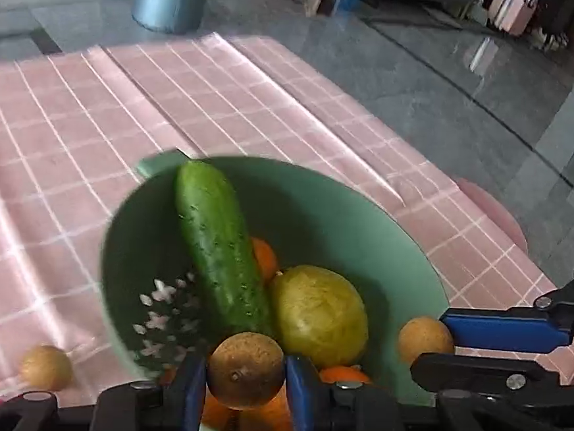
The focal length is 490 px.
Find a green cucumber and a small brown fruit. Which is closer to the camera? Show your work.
Green cucumber: at (214, 230), depth ≈ 26.7 cm
Small brown fruit: at (247, 375), depth ≈ 14.6 cm
Compare the depths: 14.6 < 26.7
Closer to the camera: small brown fruit
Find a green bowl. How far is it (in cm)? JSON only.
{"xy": [316, 221], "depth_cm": 33.4}
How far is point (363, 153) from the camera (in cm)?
52.1
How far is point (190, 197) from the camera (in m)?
0.27
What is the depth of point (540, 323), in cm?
16.3
